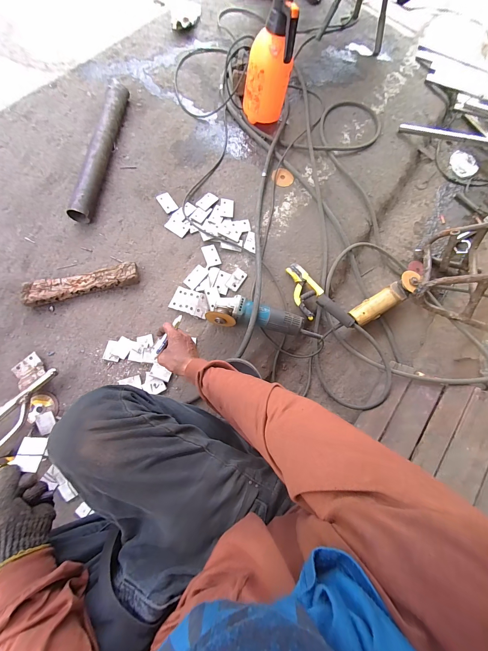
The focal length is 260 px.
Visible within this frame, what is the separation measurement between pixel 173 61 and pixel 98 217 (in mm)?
736

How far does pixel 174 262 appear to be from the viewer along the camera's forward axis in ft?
2.53

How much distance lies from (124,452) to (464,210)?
1.34m

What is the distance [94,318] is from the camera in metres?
0.71

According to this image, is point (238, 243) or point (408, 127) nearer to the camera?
point (238, 243)

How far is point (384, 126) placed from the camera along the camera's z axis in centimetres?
100.3

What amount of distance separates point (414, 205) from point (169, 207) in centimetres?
90.7

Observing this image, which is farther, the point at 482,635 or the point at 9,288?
the point at 9,288

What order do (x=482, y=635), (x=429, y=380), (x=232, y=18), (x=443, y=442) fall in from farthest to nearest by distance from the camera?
(x=232, y=18), (x=429, y=380), (x=443, y=442), (x=482, y=635)

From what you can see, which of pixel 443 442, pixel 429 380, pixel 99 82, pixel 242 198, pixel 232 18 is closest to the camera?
pixel 443 442

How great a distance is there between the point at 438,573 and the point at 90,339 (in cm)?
75.4

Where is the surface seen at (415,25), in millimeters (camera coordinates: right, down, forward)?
(772, -1351, 1173)

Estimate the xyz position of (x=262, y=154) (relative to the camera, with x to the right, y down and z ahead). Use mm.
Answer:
(63, -594, 904)

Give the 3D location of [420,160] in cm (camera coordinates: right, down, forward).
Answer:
(70.6, -66.1, 104.4)

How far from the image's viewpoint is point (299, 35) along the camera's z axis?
1118 mm

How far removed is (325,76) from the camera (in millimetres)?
1034

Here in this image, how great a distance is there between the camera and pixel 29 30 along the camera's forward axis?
0.97 meters

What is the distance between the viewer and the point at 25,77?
2.992ft

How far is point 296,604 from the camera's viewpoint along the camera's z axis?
152 millimetres

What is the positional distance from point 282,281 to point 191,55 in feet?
3.25

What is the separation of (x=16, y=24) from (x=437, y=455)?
195.5cm

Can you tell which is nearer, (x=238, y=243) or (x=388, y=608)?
(x=388, y=608)

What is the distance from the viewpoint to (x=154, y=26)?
3.426ft
